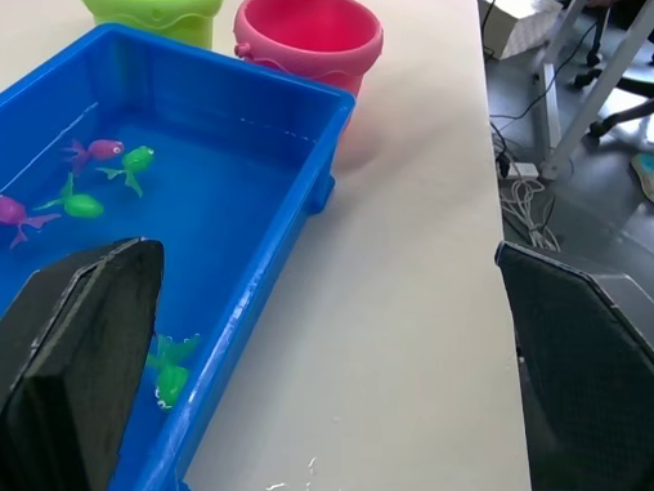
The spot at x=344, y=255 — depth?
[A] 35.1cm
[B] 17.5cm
A
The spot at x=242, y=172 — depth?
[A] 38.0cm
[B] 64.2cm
A
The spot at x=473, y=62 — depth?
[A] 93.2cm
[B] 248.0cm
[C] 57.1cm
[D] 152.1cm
C
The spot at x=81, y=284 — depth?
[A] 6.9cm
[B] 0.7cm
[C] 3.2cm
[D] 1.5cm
A
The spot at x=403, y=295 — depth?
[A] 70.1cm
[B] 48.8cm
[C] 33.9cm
C
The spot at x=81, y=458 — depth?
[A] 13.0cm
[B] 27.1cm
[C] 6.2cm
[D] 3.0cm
C
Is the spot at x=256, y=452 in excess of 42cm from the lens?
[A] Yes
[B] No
B
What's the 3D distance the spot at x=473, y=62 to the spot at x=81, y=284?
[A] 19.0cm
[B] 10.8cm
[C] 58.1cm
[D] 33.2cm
C
